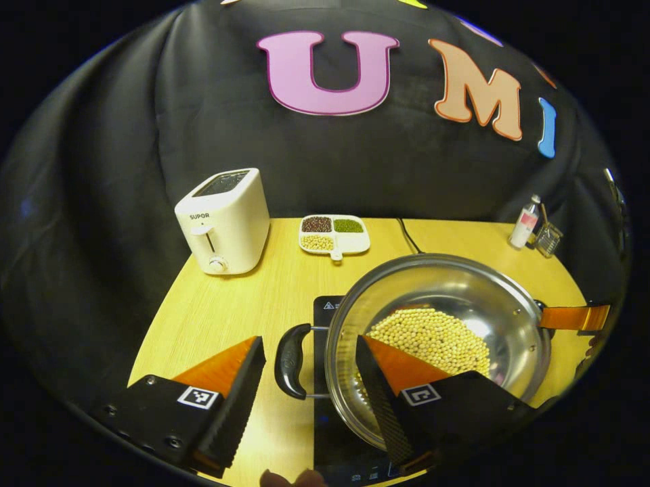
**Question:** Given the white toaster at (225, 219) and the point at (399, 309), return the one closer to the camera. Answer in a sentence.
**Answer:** When the white toaster at (225, 219) and the point at (399, 309) are compared by distance to the camera, the closer is the point at (399, 309).

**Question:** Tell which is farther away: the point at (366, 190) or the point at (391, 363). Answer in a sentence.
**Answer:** Of the point at (366, 190) and the point at (391, 363), the more remote from the camera is the point at (366, 190).

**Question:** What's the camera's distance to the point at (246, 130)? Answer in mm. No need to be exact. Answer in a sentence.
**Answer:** The scene depth at the point at (246, 130) is 400 millimeters.

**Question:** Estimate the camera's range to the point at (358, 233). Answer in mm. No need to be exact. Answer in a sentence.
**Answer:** The distance between the lens and the point at (358, 233) is 478 millimeters.

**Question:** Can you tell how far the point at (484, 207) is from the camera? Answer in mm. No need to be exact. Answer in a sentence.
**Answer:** The picture puts the point at (484, 207) at a depth of 546 millimeters.

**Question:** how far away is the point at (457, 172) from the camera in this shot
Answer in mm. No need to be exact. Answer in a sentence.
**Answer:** The point at (457, 172) has a depth from the camera of 469 millimeters.

